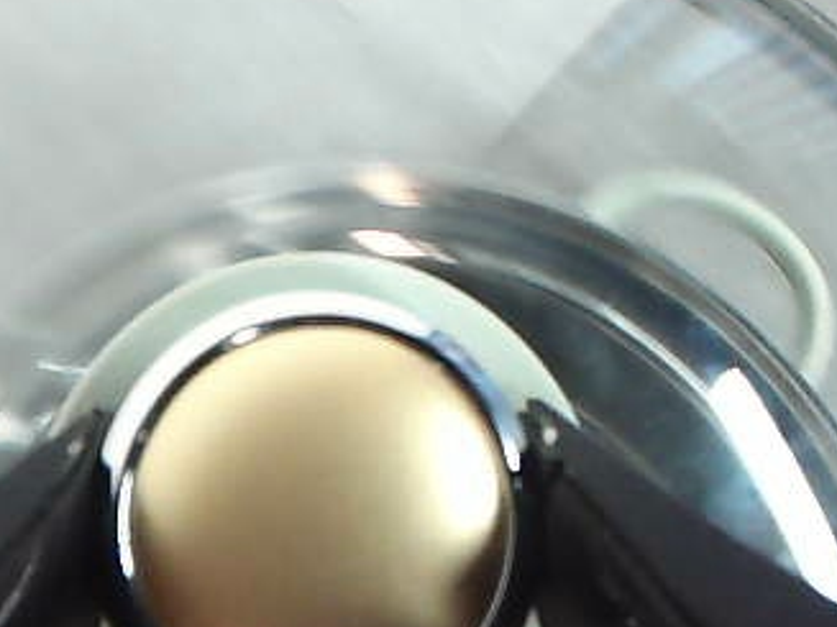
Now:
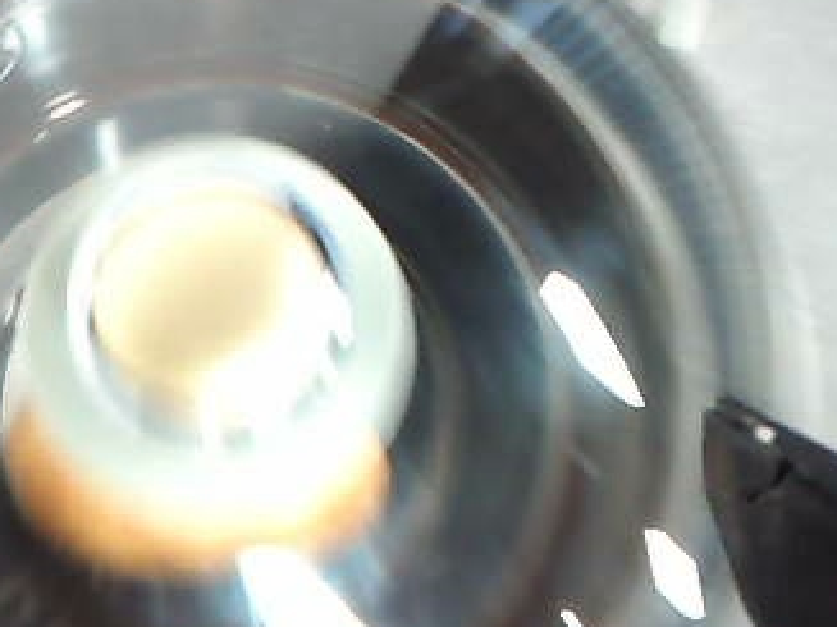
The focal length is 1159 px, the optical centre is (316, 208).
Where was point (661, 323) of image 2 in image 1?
out of view
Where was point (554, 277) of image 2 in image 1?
hidden
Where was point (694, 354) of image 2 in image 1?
out of view
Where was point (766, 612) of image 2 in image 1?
on the gripper
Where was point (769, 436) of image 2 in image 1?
on the gripper
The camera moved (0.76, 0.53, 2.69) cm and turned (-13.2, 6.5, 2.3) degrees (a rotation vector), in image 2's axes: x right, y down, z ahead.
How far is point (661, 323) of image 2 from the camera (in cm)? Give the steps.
In image 1: out of view, so can't triangulate
Depth ≈ 27.0 cm
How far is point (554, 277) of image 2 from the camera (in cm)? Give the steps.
In image 1: hidden, so can't triangulate
Depth ≈ 31.5 cm
